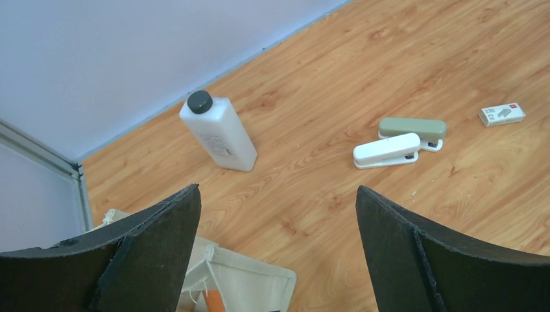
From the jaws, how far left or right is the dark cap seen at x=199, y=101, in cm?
11.7 centimeters to the left
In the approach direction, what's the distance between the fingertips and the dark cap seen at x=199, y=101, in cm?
about 24.0 centimeters
